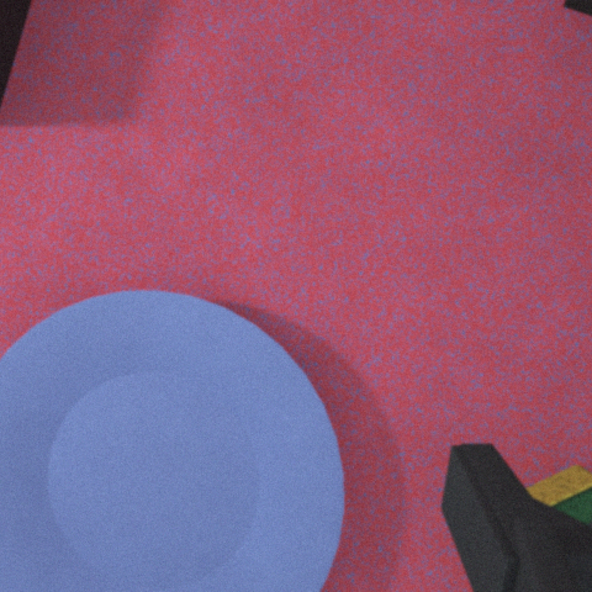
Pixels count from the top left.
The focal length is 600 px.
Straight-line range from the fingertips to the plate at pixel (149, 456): 21 centimeters.
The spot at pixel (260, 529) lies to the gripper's right.
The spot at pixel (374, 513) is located 22 centimeters from the end effector's fingertips.
